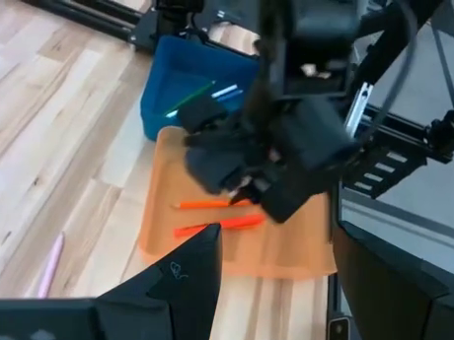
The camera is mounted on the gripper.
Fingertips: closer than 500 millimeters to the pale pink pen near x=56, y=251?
Yes.

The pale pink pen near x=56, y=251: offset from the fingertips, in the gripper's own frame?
You'd move 0.237 meters to the left, 0.153 meters down and 0.227 meters forward.

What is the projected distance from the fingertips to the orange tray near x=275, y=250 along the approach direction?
About 0.307 meters along the axis.

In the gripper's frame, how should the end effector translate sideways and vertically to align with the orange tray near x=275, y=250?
Aligning the claw with the orange tray near x=275, y=250 in the end effector's frame takes 0.031 meters to the right and 0.201 meters down.

